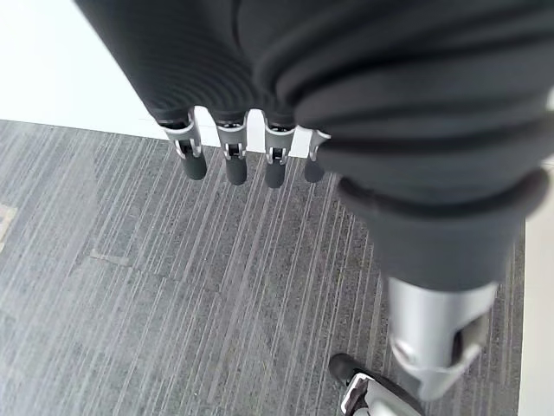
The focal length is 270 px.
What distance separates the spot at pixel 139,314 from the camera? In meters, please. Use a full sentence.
In this image, the depth of the spot at pixel 139,314 is roughly 0.693 m.
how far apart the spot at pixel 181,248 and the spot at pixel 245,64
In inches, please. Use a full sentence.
Measured in 3D, the distance from the spot at pixel 181,248 to the spot at pixel 245,64 is 28.5 in.
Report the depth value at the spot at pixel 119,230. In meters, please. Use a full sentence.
In camera coordinates, the spot at pixel 119,230 has a depth of 0.776 m.
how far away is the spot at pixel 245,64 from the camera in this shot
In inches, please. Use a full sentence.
The spot at pixel 245,64 has a depth from the camera of 2.5 in.
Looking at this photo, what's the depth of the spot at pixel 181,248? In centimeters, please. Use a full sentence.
In camera coordinates, the spot at pixel 181,248 has a depth of 72.7 cm.
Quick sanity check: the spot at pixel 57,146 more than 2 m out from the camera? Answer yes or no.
No
